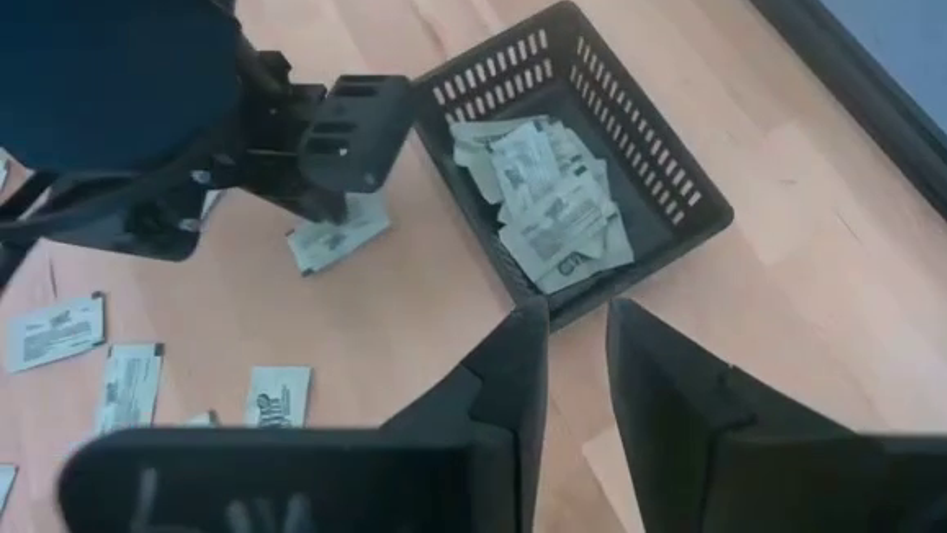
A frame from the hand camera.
**Question:** Quick one: in the hand's frame, is the black slatted bin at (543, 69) up or down from the tool line, and how far (m)?
**Answer:** Looking through the wrist camera, the vertical separation between the gripper's forward line and the black slatted bin is 0.038 metres up.

**Question:** How far must you still advance to be level with the black slatted bin (m)?
**Answer:** Moving straight along its axis, the tool tip reaches the level of the black slatted bin after 0.247 metres.

